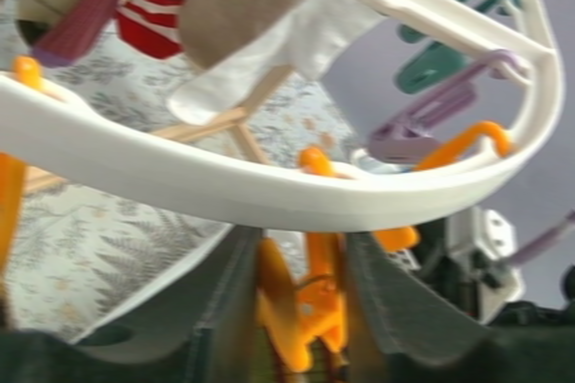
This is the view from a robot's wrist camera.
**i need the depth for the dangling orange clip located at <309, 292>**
5 in

